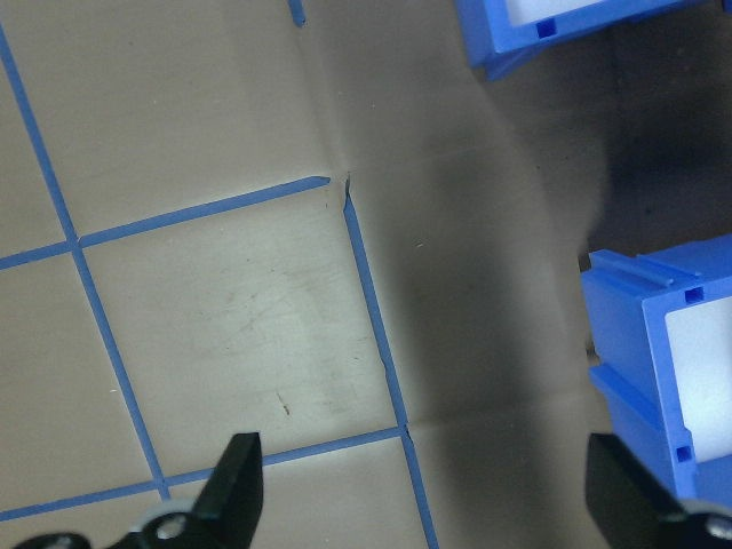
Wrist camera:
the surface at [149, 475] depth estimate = 0.502 meters
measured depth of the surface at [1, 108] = 0.438 meters
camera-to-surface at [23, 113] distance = 0.438 meters
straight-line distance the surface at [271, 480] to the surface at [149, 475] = 0.117 meters
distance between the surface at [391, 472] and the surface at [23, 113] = 0.447 meters
